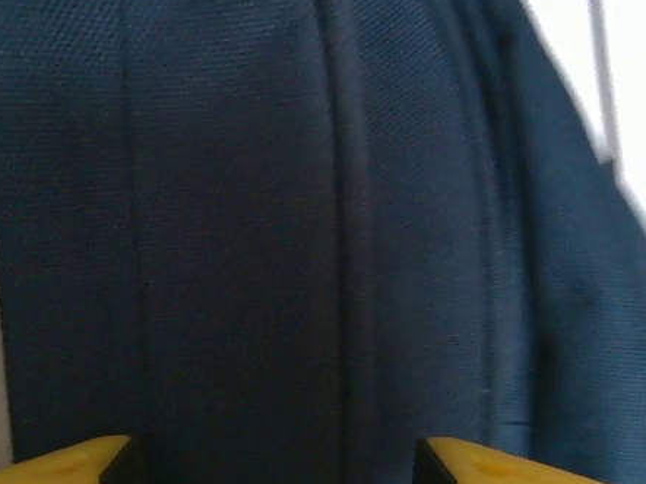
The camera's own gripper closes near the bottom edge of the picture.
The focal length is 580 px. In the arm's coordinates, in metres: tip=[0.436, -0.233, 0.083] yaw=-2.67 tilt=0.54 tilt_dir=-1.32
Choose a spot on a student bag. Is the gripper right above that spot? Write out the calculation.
Student bag: at (243, 222)
Going straight down, the gripper lands at: (274, 458)
Offset right in the picture ≈ -0.006 m
Offset up in the picture ≈ 0.039 m
Picture right, in the arm's axes = (cos(yaw), sin(yaw)) = (cos(-2.67), sin(-2.67)) = (-0.891, -0.454)
Picture up, in the arm's axes = (-sin(yaw), cos(yaw)) = (0.454, -0.891)
Move = offset right · picture right + offset up · picture up = -0.006 · (-0.891, -0.454) + 0.039 · (0.454, -0.891) = (0.023, -0.032) m
Goal = tip + move = (0.436, -0.233) + (0.023, -0.032) = (0.459, -0.265) m
Distance to move = √(0.023² + (-0.032)²) = 0.039 m
Lined up (within 0.02 m)? 0.039 ≥ 0.02, so no
